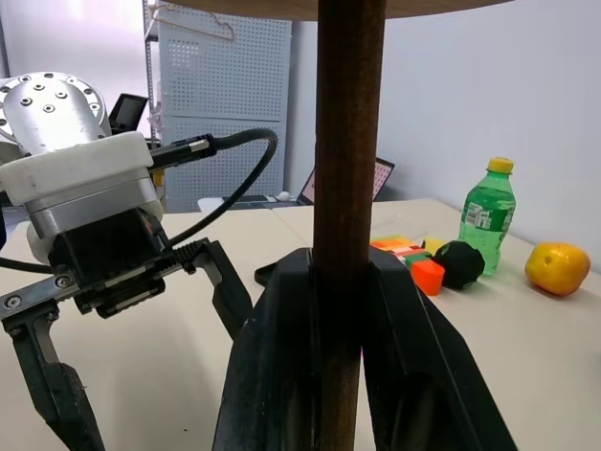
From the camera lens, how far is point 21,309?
0.485 ft

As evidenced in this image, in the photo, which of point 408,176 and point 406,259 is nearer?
point 406,259

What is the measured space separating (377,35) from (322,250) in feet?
0.140

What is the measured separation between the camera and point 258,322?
0.067 meters

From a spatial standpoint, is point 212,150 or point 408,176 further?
point 408,176

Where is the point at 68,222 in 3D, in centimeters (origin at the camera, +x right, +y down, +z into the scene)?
(-8.7, -0.1, 13.9)

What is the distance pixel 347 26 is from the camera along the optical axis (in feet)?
0.224

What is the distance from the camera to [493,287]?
0.483 m

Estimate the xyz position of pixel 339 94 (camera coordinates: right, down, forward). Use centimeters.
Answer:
(0.7, -2.4, 7.1)

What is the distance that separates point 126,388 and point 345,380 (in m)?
0.254

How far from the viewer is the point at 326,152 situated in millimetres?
74

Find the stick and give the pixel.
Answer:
(346, 187)

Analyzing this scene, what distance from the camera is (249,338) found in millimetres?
65

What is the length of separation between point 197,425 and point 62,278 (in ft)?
0.506

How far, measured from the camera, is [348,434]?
0.308ft

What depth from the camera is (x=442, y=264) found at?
46.2 centimetres

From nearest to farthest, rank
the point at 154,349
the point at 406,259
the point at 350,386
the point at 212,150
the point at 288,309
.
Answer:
the point at 288,309 → the point at 350,386 → the point at 212,150 → the point at 154,349 → the point at 406,259

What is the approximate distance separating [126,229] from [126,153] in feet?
0.100
